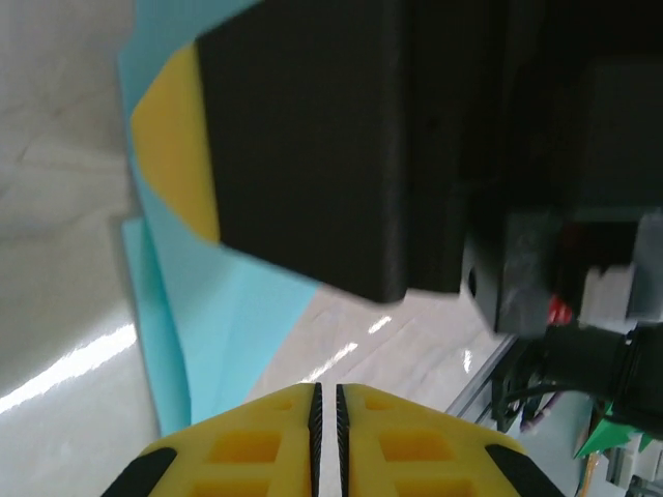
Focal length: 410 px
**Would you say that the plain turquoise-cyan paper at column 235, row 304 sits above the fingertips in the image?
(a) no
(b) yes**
b

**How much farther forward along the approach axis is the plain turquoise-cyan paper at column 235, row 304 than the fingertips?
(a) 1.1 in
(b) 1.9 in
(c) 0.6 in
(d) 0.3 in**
b

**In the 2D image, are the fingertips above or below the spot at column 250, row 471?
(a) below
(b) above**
b

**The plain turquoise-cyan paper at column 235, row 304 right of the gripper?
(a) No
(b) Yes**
a

